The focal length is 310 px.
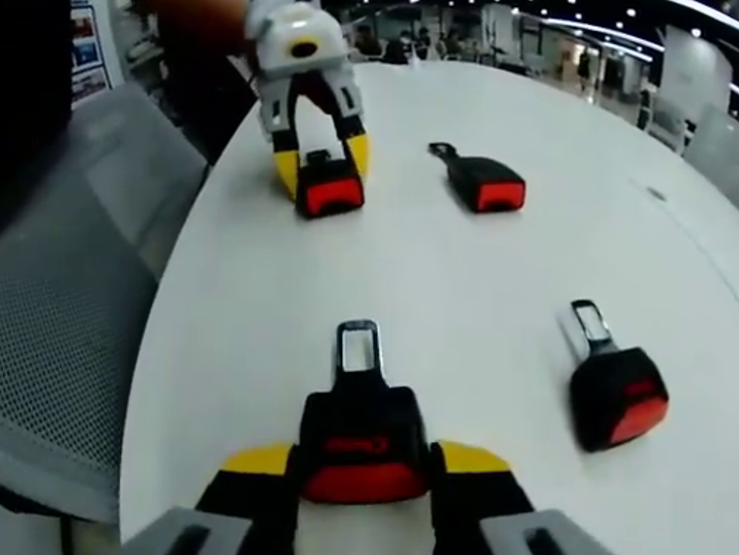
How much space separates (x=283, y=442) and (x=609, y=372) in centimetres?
15.8

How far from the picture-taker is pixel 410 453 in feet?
0.321

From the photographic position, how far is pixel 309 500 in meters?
0.095

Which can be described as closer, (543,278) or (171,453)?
(171,453)

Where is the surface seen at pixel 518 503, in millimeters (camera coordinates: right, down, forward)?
(40, 56, 57)

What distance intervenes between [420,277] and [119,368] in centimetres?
22.3

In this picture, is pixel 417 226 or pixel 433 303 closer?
pixel 433 303

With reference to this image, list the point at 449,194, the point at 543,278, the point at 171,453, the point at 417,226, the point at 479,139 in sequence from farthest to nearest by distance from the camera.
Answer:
the point at 479,139 > the point at 449,194 > the point at 417,226 > the point at 543,278 > the point at 171,453

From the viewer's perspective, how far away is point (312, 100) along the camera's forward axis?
0.287 metres

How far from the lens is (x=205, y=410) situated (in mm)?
135

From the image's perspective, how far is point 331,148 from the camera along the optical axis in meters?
0.367

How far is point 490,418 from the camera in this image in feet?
0.413

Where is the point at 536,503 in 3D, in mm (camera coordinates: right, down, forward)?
(76, 95, 93)

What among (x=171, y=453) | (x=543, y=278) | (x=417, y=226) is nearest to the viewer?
(x=171, y=453)

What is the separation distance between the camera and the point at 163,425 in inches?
5.03

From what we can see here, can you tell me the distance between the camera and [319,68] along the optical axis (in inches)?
9.36

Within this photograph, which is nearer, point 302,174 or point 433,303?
point 433,303

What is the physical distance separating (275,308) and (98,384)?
0.139m

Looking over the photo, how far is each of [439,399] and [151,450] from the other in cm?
15.7

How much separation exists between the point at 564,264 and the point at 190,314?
268 millimetres

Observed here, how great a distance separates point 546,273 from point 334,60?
0.812 feet

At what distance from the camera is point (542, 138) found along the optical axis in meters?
0.400

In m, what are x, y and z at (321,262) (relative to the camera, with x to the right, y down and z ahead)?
(-0.033, -0.010, 0.210)
